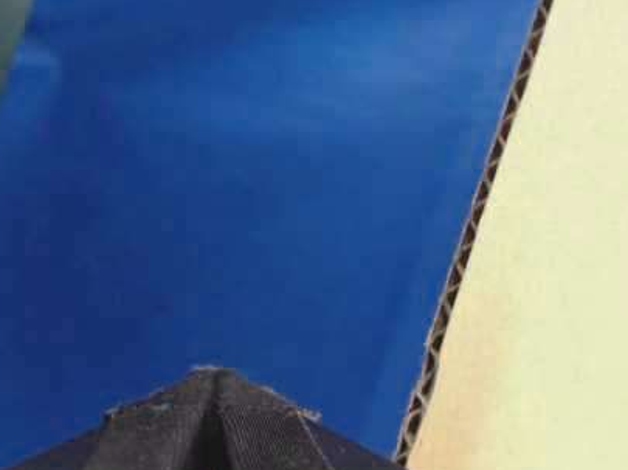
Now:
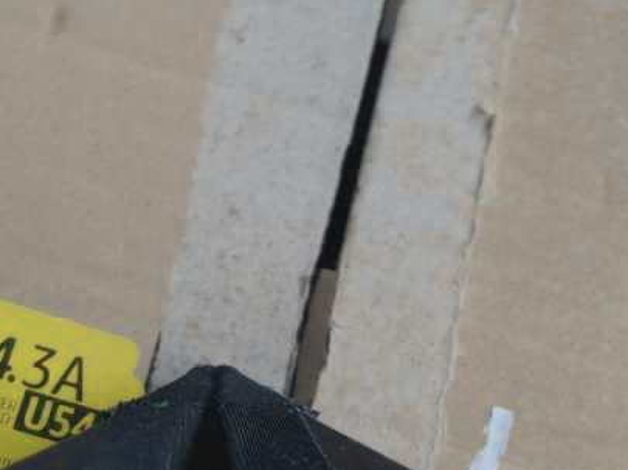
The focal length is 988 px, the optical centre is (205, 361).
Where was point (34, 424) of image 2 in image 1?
out of view
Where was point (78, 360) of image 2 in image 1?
out of view
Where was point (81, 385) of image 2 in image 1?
out of view
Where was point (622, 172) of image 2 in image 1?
out of view
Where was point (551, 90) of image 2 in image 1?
out of view
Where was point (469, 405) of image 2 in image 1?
out of view
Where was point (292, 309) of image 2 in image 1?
out of view
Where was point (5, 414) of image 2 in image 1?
out of view
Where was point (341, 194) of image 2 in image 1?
out of view
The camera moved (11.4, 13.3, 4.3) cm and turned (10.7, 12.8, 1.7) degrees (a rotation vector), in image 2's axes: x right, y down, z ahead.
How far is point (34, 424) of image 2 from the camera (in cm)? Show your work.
Same point in image 1: out of view, so can't triangulate
Estimated depth ≈ 19.4 cm
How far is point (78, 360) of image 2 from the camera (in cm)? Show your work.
Same point in image 1: out of view, so can't triangulate
Estimated depth ≈ 19.8 cm
